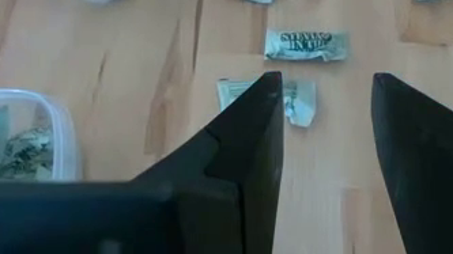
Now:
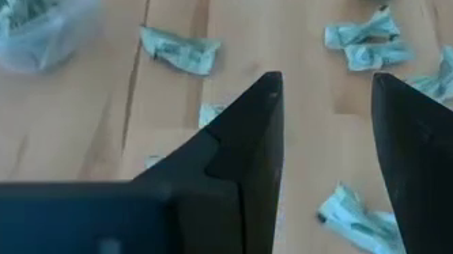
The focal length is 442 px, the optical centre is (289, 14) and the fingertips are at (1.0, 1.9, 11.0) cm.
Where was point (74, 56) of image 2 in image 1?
out of view
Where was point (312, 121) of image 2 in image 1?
[377, 50]
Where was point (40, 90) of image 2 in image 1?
[114, 15]
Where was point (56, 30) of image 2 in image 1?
out of view
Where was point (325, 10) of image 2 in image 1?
out of view
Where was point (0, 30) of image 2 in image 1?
out of view
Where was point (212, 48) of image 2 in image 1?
out of view
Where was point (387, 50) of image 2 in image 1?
out of view
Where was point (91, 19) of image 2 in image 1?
out of view
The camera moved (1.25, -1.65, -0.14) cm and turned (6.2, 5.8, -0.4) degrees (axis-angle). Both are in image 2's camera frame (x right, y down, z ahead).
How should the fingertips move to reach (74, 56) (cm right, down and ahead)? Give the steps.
In image 1: out of view, so can't triangulate
Depth ≈ 28.8 cm
Right of the camera = (x − centre x) × depth / focal length = (74 − 289) × 28.8 / 442 = -14.0 cm
Down from the camera = (y − centre y) × depth / focal length = (56 − 14) × 28.8 / 442 = 2.7 cm
From the fingertips = (right, down, depth) − fingertips = (-14.0, 2.7, 28.8) − (1.0, 1.9, 11.0) = (-15.0, 0.8, 17.8) cm
Between the fingers? no
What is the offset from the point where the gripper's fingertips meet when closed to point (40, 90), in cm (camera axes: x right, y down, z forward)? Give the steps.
In image 1: (114, 15)
Lens distortion: small
Corrected for the turn = (114, 15) rotated by (-6.2, -5.8, 0.4) degrees = (58, 63)
Disparity in y = 63 − 90 = -27 px
Pixels from centre = 63 − 14 = 49 px
Depth = (focal length × move down − pixels from centre × move ahead) / disparity = (442 × (-1.65) − 49 × (-0.14)) / (-27) = (-729.3 − (-6.86)) / (-27) = -722.44 / (-27) = 26.8 cm
Right of the camera ≈ -15.3 cm
Down from the camera ≈ 4.6 cm
From the fingertips = (right, down, depth) − fingertips = (-15.3, 4.6, 26.8) − (1.0, 1.9, 11.0) = (-16.3, 2.7, 15.8) cm
Between the fingers? no
